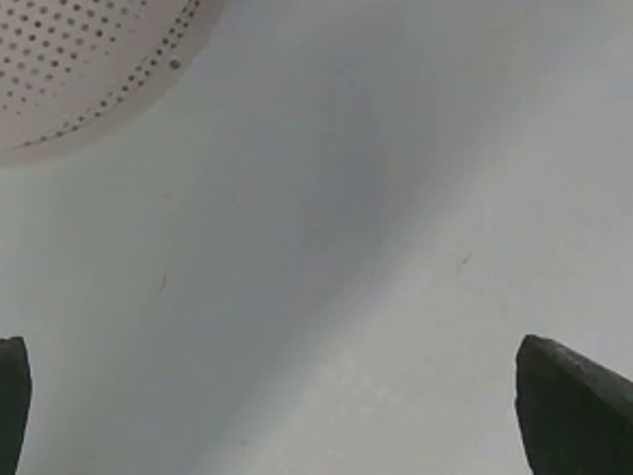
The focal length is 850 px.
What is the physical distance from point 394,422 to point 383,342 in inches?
1.27

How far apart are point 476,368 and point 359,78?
0.122 m

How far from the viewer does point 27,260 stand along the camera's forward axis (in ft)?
1.066

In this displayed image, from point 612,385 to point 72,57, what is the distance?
0.678ft

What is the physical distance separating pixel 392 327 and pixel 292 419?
0.054m

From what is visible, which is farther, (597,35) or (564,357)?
(597,35)

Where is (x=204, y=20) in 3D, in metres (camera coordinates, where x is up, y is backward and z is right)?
(0.083, -0.323, -0.043)

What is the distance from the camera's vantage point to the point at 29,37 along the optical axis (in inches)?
10.26

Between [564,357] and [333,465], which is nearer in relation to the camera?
[564,357]

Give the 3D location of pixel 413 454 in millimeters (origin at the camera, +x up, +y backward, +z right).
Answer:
(-86, -335, 38)

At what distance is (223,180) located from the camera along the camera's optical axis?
32.7 cm

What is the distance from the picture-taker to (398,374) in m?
0.333

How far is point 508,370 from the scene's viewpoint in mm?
335

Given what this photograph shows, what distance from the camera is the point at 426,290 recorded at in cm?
33.2

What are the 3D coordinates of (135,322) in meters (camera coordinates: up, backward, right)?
(-0.033, -0.328, -0.071)

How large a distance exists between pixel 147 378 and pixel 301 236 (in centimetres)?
8.2

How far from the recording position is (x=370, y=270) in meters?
0.331

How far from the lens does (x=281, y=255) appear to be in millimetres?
329

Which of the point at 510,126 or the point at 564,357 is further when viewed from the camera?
the point at 510,126

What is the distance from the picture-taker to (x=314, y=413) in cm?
33.3

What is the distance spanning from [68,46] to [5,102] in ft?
0.088
